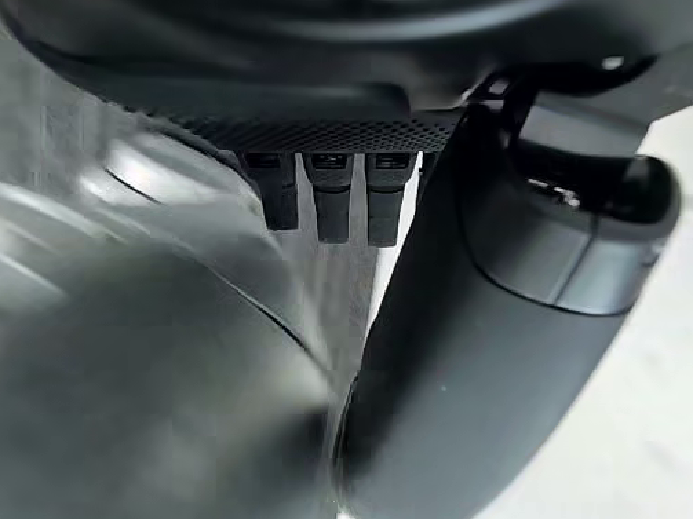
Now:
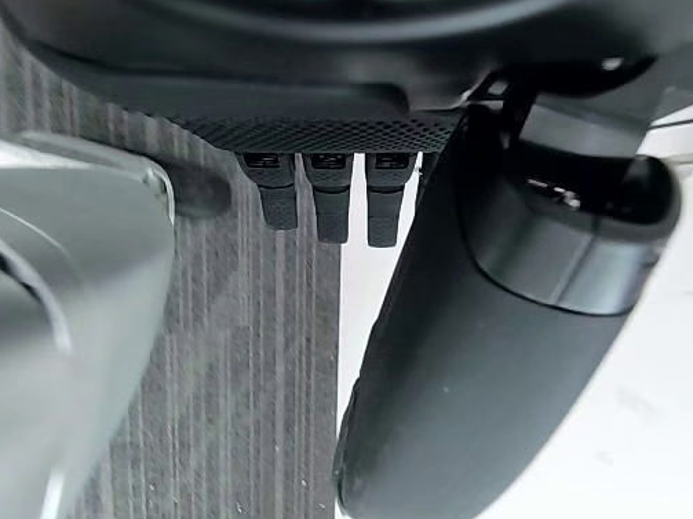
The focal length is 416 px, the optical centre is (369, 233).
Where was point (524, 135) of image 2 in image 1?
on the gripper
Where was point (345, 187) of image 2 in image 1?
on the gripper
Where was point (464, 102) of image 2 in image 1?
on the gripper
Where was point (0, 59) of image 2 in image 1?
hidden
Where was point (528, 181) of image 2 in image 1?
on the gripper
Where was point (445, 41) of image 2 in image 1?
on the gripper
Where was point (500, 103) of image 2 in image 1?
on the gripper
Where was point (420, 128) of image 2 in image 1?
on the gripper
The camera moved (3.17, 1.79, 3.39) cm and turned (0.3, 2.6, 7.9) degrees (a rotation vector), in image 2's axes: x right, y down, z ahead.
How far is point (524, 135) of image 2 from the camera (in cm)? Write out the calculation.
Match in image 1: it moves with the camera, so can't triangulate
Depth by eye ≈ 6.0 cm
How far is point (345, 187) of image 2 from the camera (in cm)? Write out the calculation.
Match in image 1: it moves with the camera, so can't triangulate
Depth by eye ≈ 16.5 cm
